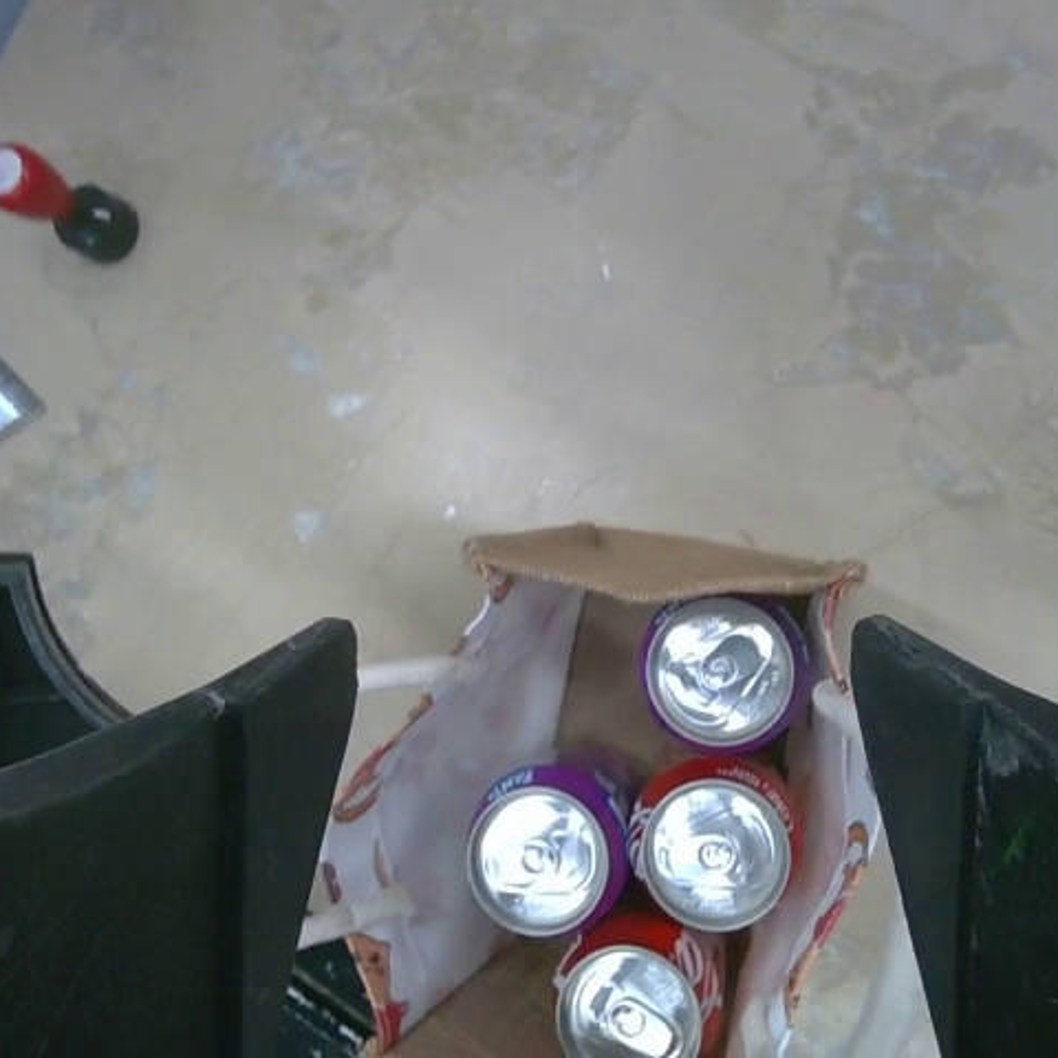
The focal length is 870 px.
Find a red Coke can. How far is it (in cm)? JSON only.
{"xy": [642, 981], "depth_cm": 31.6}
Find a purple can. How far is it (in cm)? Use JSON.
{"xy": [547, 836], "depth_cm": 32.5}
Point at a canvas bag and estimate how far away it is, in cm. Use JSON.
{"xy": [543, 671], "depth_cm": 43.9}
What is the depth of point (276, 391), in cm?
48.9
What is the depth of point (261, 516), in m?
0.485
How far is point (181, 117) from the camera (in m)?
0.515
